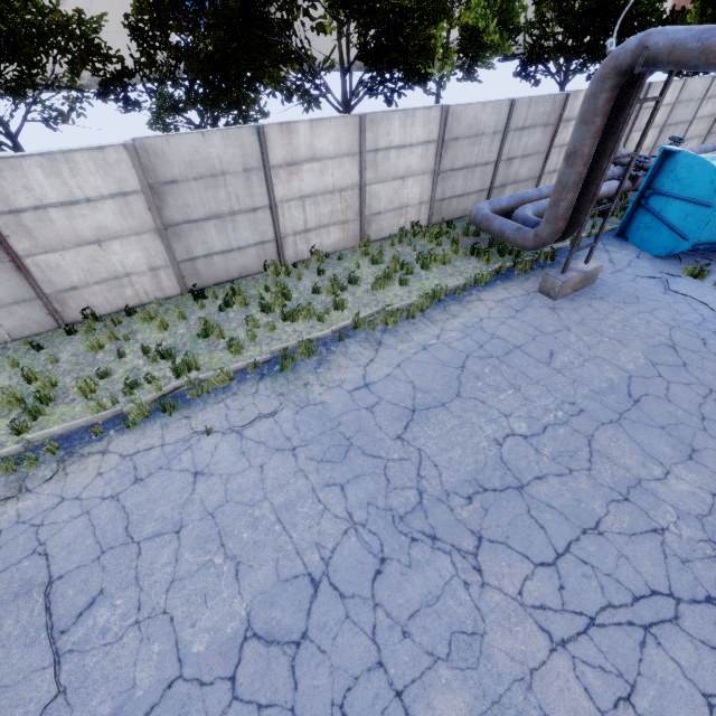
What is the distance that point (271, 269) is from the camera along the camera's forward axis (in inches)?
412

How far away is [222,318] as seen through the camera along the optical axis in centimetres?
911

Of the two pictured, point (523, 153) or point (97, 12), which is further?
point (97, 12)

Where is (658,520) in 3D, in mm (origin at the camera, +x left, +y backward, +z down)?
(-4389, -5230, 2378)

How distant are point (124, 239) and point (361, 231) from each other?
6.71 metres

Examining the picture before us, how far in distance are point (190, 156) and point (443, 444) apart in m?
8.39

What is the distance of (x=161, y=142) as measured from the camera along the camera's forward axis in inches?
308

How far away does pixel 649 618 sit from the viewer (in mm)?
4363

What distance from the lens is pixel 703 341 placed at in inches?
325

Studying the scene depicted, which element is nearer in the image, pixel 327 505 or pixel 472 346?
pixel 327 505

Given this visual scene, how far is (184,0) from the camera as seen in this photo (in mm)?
8898

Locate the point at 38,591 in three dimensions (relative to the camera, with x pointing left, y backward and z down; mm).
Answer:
(4105, -4602, 2998)

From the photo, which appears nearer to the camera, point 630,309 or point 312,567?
point 312,567

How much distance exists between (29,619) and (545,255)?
532 inches

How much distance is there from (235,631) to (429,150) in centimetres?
1280

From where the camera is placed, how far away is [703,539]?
16.5 feet

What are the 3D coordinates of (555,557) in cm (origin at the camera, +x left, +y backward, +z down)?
(-269, -488, 272)

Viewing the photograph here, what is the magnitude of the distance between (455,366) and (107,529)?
21.9 ft

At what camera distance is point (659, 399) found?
22.8 ft

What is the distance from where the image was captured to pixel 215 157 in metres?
8.50

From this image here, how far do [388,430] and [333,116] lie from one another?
8.24 m

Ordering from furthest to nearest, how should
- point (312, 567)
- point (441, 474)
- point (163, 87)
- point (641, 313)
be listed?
1. point (163, 87)
2. point (641, 313)
3. point (441, 474)
4. point (312, 567)

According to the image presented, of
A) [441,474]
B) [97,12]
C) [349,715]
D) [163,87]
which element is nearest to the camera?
[349,715]
